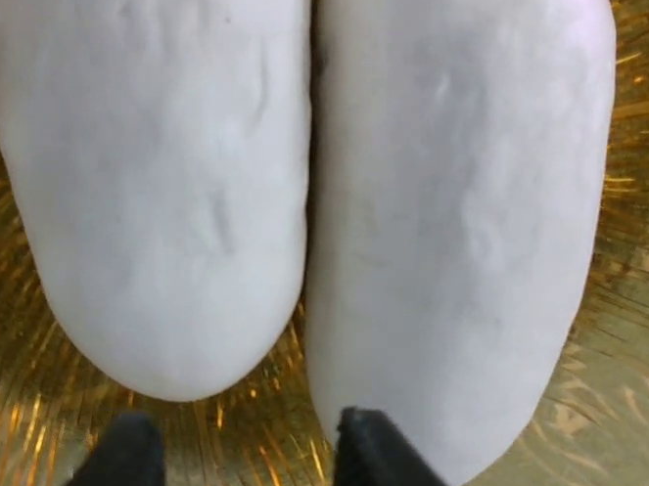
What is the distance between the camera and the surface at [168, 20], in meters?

Its depth is about 0.125 m.

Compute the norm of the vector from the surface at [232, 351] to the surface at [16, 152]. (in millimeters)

Roughly 49 mm.

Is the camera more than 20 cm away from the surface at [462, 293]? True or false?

False.

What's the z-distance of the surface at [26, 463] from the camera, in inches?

I'd estimate 7.1 in.

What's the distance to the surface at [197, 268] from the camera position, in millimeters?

The camera is 139 mm from the surface at [197, 268].

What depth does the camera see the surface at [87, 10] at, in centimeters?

The surface at [87, 10] sits about 12.6 cm away.

